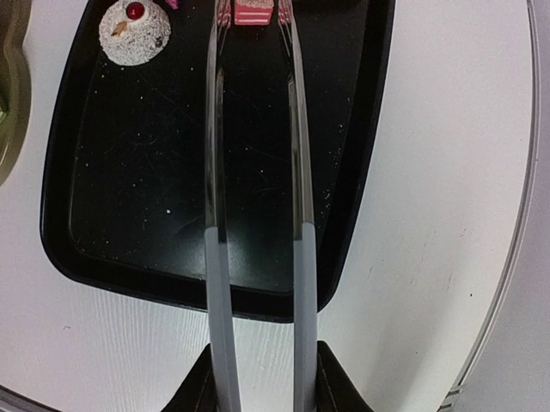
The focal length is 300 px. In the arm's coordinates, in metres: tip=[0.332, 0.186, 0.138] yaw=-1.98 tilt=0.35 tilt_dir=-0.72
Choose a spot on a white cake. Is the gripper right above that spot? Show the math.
White cake: pixel (131, 42)
Going straight down, the gripper lands at: (247, 250)
Error right in the picture ≈ -0.082 m
Error up in the picture ≈ 0.157 m
Picture right, in the arm's axes = (cos(yaw), sin(yaw)) = (cos(-1.98), sin(-1.98)) = (-0.398, -0.917)
Picture up, in the arm's axes = (-sin(yaw), cos(yaw)) = (0.917, -0.398)
Move = error right × picture right + error up × picture up = -0.082 × (-0.398, -0.917) + 0.157 × (0.917, -0.398) = (0.177, 0.013) m
New position = tip + move = (0.332, 0.186) + (0.177, 0.013) = (0.509, 0.199) m
Distance to move = √(0.177² + 0.013²) = 0.177 m
Lined up (within 0.02 m)? 0.177 ≥ 0.02, so no
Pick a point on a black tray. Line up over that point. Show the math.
Black tray: pixel (123, 192)
Going straight down, the gripper lands at: (247, 250)
Error right in the picture ≈ -0.098 m
Error up in the picture ≈ 0.049 m
Picture right, in the arm's axes = (cos(yaw), sin(yaw)) = (cos(-1.98), sin(-1.98)) = (-0.398, -0.917)
Picture up, in the arm's axes = (-sin(yaw), cos(yaw)) = (0.917, -0.398)
Move = error right × picture right + error up × picture up = -0.098 × (-0.398, -0.917) + 0.049 × (0.917, -0.398) = (0.084, 0.070) m
New position = tip + move = (0.332, 0.186) + (0.084, 0.070) = (0.416, 0.256) m
Distance to move = √(0.084² + 0.070²) = 0.109 m
Lined up before the move (within 0.02 m)? 0.109 ≥ 0.02, so no
